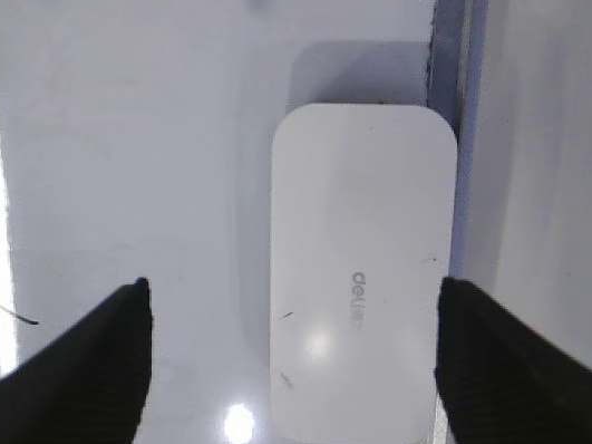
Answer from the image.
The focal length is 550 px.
Let me know the depth of the spot at column 369, row 25. Give it in meters.
=> Along the camera's viewing axis, the spot at column 369, row 25 is 0.191m out.
In terms of distance to the camera, which is greater: the spot at column 57, row 351 or the spot at column 421, row 86?
=> Depth comparison of the spot at column 57, row 351 and the spot at column 421, row 86: the farther is the spot at column 421, row 86.
Quick one: depth of the eraser @ column 359, row 272? Give it in meters.
=> In camera coordinates, the eraser @ column 359, row 272 has a depth of 0.187m.
Give the 3D distance separating the spot at column 585, row 340 and the eraser @ column 359, row 272. Give it in meters.
=> The distance from the spot at column 585, row 340 to the eraser @ column 359, row 272 is 0.115m.
Along the viewing direction, how far away is the spot at column 394, row 293? Give it in meters.
=> From the lens, the spot at column 394, row 293 is about 0.189m away.
Which has more distance from the camera: the spot at column 364, row 308 or the spot at column 585, row 340?
=> For the spot at column 585, row 340 versus the spot at column 364, row 308, the deeper object is the spot at column 585, row 340.
